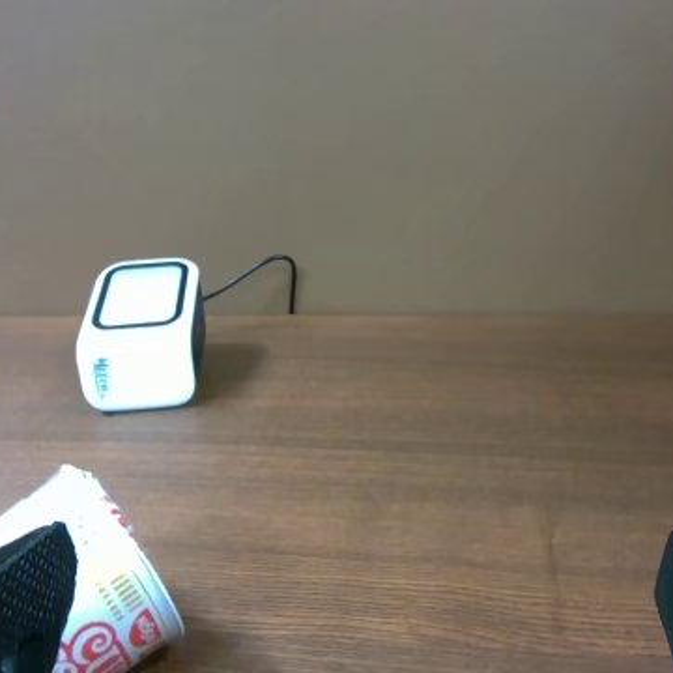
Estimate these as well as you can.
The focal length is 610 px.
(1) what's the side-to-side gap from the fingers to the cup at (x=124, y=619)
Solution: About 9.7 cm left.
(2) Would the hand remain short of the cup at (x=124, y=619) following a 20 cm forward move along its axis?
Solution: no
